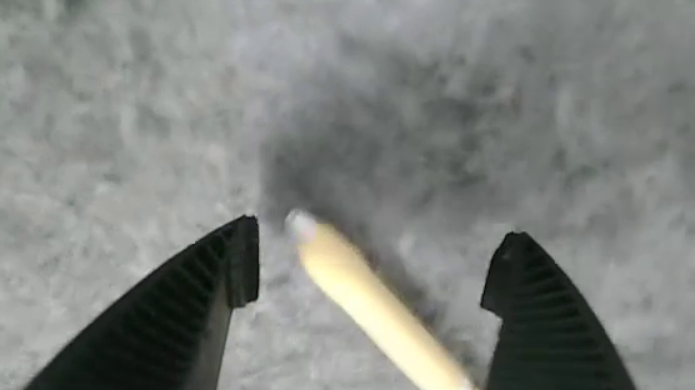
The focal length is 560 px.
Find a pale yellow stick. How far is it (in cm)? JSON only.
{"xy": [375, 314], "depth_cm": 13.3}
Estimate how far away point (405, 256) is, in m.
0.132
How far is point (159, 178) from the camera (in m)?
0.123
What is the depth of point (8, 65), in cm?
11.0
